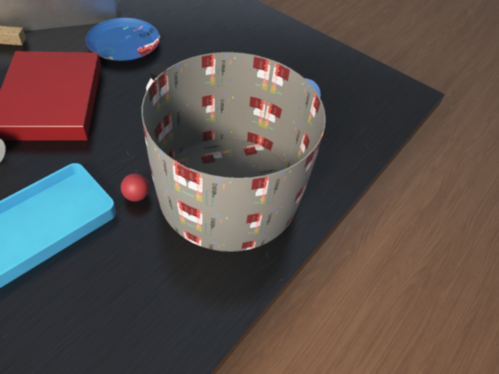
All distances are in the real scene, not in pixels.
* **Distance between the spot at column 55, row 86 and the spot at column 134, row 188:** 26.5 centimeters
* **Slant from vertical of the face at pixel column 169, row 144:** 4°
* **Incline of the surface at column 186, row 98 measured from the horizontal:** 88°
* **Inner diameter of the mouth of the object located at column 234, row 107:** 22.4 centimeters
